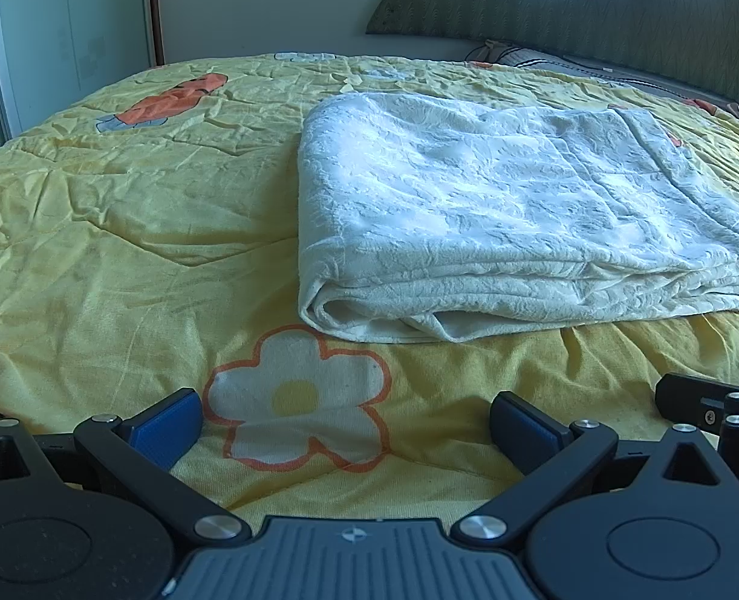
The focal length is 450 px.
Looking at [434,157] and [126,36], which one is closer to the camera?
[434,157]

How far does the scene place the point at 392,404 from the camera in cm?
14.7

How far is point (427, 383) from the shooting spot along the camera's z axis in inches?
6.08

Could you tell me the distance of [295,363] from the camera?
159 millimetres

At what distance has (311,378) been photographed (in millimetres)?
154

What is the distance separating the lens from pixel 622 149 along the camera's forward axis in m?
0.278

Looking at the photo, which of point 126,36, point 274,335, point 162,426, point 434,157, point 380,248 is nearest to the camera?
point 162,426

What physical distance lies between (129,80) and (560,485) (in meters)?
0.753

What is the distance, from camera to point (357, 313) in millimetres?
157

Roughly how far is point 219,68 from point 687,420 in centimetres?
69.7

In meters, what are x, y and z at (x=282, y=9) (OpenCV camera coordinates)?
(-0.281, -0.960, 1.246)

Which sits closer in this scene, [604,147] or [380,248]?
[380,248]

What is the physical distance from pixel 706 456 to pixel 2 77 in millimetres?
1096

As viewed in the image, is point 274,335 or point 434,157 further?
point 434,157

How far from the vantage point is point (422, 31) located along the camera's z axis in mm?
1264

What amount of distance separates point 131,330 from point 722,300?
0.289m

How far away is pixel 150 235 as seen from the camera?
220 millimetres

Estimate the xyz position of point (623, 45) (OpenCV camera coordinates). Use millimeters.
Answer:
(911, -891, 1225)

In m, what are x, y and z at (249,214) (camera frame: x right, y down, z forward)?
(-0.067, -0.048, 0.242)

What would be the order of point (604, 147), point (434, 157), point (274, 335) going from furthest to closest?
point (604, 147) → point (434, 157) → point (274, 335)

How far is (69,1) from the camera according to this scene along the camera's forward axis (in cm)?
76.2

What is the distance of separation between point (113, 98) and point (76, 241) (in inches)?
14.10

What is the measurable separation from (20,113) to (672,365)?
44.53 inches
